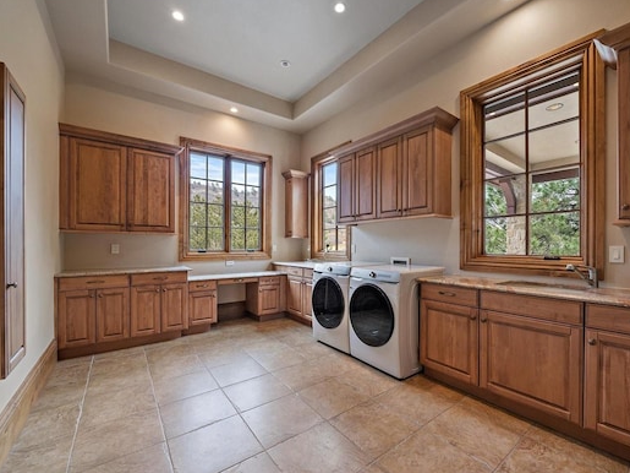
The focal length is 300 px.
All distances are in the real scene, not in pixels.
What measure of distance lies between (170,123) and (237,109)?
97 cm

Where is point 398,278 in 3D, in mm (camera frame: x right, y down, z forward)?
(748, 374, 2595)

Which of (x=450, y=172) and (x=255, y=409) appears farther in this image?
(x=450, y=172)

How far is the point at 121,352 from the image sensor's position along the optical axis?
350cm

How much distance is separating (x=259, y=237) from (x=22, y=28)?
11.5 ft

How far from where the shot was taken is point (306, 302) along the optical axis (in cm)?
432

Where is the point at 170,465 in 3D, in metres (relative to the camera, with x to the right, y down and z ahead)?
(-0.78, 1.25, 1.69)

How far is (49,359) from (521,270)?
4.25 m

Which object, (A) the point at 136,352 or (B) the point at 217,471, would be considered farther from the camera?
(A) the point at 136,352

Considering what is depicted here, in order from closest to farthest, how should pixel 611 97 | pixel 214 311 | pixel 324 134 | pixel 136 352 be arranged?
pixel 611 97 → pixel 136 352 → pixel 214 311 → pixel 324 134

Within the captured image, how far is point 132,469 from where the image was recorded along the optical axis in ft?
5.47

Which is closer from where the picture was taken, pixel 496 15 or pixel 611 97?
pixel 611 97

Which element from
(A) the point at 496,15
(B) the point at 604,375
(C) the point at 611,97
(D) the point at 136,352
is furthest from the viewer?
(D) the point at 136,352

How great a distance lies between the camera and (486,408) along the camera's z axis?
2093mm

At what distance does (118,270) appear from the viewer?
3.81 m

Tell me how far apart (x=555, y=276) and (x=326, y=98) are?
355 cm

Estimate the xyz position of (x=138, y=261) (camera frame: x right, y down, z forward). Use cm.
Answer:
(-230, 34, 421)

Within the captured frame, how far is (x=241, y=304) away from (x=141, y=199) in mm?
2093

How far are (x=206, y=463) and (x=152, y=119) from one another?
4242mm

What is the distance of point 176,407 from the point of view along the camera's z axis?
7.52ft

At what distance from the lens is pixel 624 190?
1693mm

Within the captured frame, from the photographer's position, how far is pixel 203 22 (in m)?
3.43

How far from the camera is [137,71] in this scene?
390 cm
